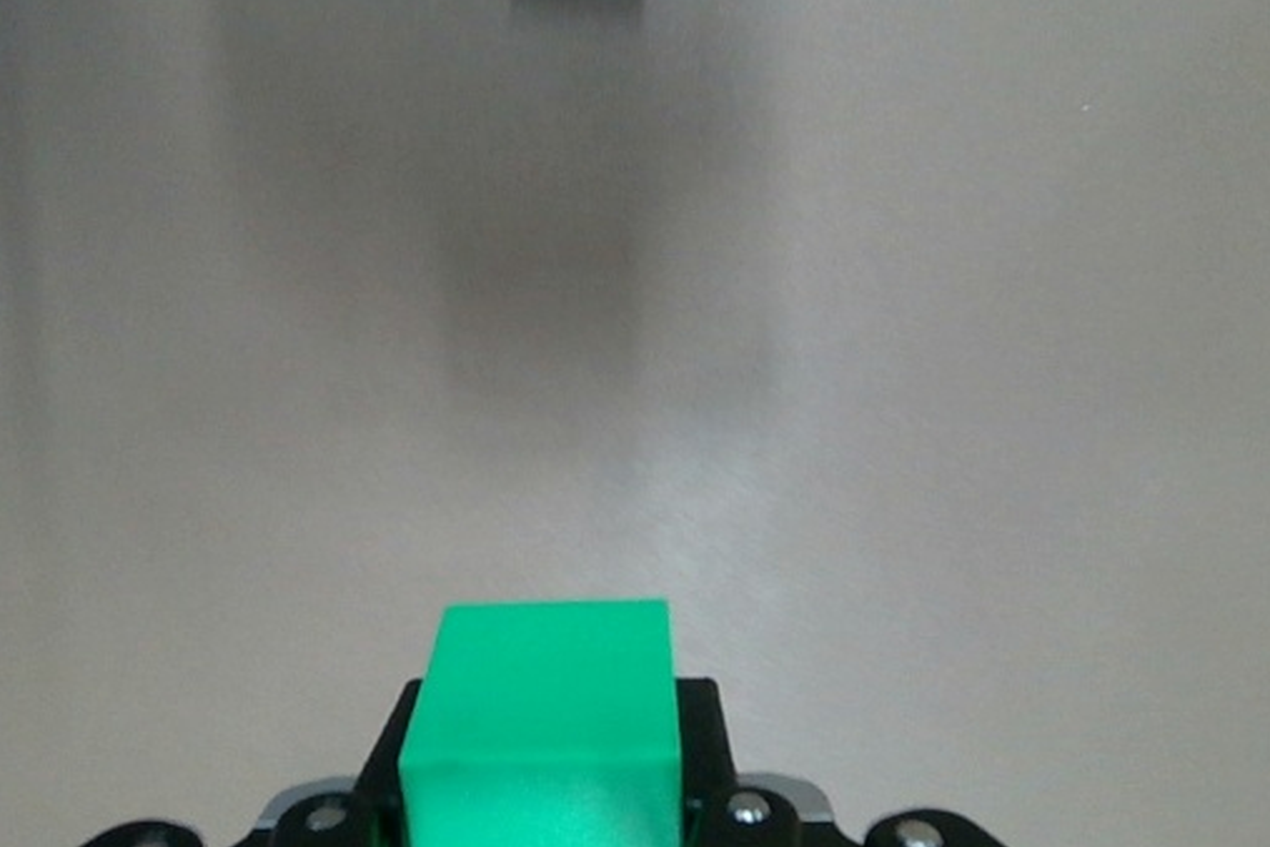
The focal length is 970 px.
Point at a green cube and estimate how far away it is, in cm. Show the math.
Position in the image: (542, 788)
Endpoints: (402, 787), (680, 778)
Apparent size = sqrt((680 - 402)^2 + (787 - 778)^2) = 278 px
Real size ≈ 3.4 cm
Distance = focal length * real size / apparent size = 970 * 3.4 / 278 = 11.9 cm
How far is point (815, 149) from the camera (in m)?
0.255
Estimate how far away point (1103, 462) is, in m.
0.265
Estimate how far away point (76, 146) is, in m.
0.258
